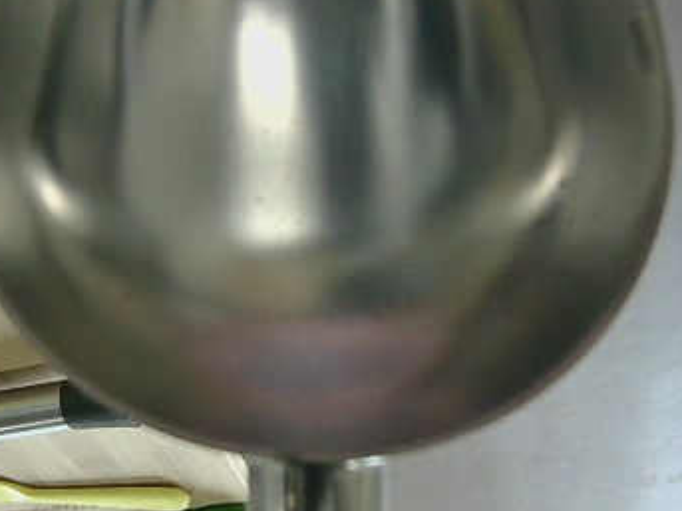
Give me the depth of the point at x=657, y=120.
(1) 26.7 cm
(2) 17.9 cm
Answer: 2
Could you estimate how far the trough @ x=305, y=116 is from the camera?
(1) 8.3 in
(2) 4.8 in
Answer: 2
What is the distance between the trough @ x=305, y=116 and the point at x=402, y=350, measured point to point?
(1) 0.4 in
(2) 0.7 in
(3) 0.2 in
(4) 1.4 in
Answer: 4
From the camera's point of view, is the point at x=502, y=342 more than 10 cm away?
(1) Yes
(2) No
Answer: 1
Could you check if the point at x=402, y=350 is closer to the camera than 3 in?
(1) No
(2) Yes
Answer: 1
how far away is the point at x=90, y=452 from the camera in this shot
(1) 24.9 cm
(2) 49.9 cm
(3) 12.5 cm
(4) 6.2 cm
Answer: 2
